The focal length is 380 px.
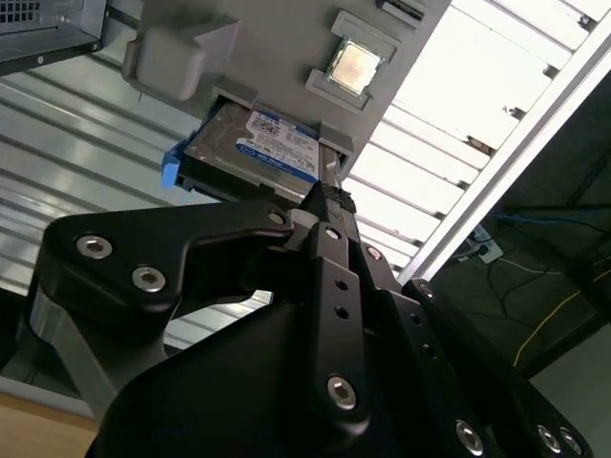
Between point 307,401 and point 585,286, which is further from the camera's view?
point 585,286

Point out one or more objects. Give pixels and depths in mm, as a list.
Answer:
- disk (256, 149): 250 mm

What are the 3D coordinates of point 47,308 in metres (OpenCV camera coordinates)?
(-0.051, 0.016, 0.074)

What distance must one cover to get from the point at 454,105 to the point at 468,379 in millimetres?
297

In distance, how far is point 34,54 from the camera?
242 mm

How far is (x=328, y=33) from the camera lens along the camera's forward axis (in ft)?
0.999

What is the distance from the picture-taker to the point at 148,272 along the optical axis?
7.5 centimetres

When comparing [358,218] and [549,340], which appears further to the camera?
[549,340]

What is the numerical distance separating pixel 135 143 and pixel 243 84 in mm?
129

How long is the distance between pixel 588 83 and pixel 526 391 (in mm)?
341

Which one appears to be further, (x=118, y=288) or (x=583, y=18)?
(x=583, y=18)

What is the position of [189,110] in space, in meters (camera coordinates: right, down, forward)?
(-0.105, -0.106, 0.344)

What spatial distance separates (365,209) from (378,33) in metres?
0.170

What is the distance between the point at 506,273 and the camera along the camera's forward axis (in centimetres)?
146.2

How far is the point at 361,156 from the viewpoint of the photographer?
0.367 metres

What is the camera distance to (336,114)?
338 millimetres

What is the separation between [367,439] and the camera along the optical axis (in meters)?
0.066

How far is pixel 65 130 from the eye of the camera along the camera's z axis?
36.6 cm
